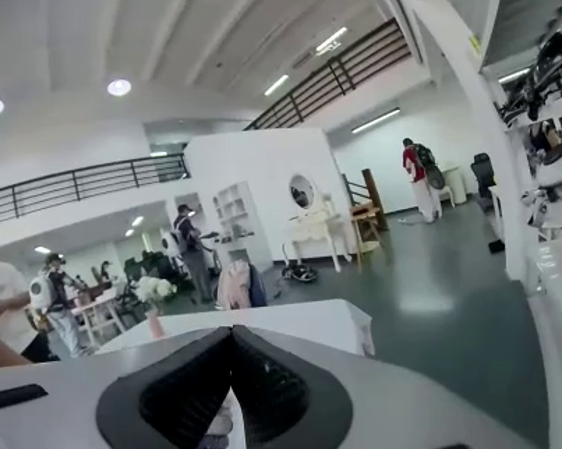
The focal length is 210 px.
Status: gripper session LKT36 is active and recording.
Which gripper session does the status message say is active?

LKT36

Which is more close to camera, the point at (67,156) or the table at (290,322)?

table at (290,322)

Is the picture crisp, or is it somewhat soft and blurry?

The picture is somewhat soft and blurry.

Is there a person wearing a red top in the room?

Yes, there is.

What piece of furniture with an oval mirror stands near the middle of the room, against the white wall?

It is a white vanity or dressing table.

